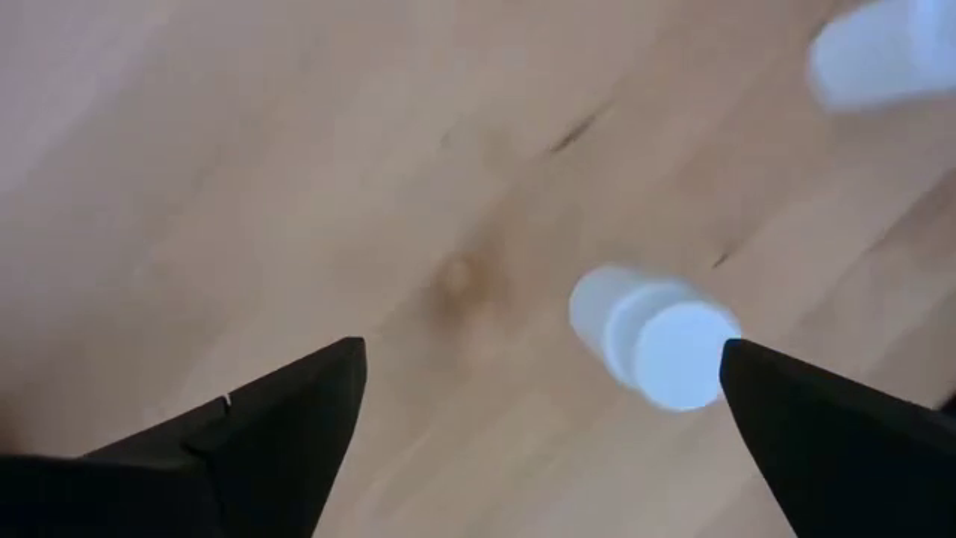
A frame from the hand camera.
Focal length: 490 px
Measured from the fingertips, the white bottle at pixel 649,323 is 6 cm away.
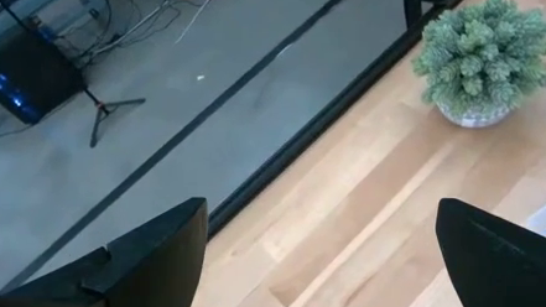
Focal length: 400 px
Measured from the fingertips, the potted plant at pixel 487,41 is 40 cm away.
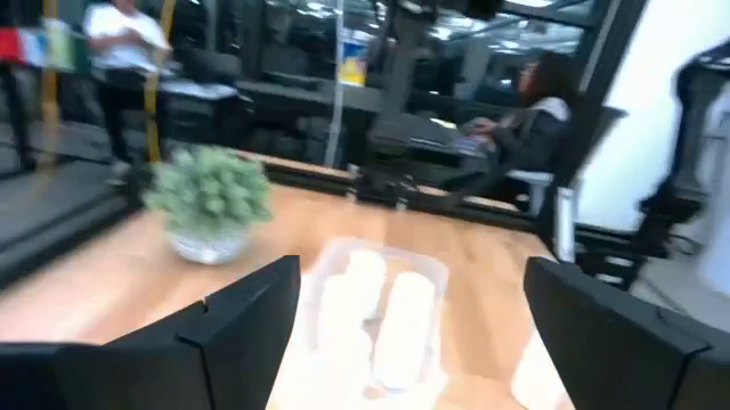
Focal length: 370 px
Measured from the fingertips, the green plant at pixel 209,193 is 37 cm away.
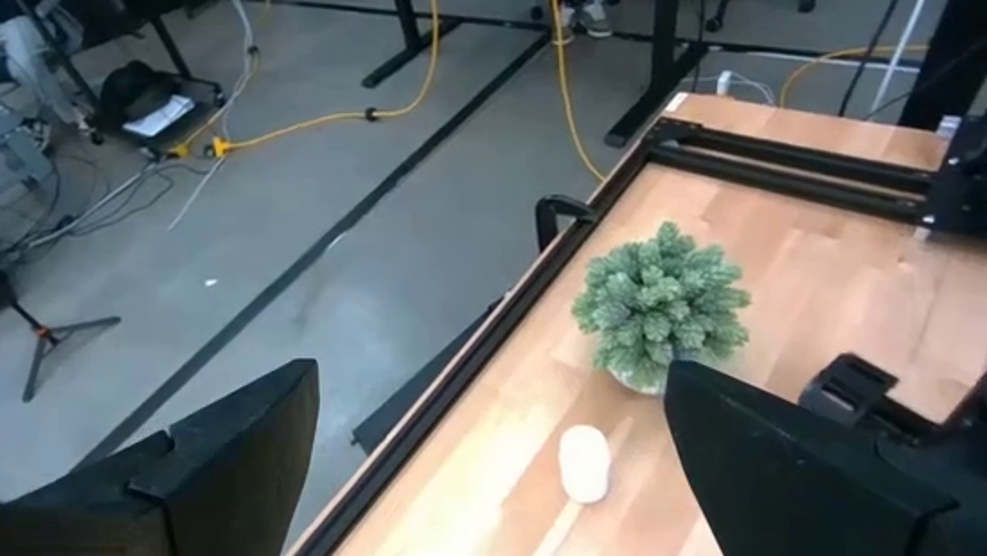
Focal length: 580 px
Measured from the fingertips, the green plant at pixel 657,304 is 42 cm away.
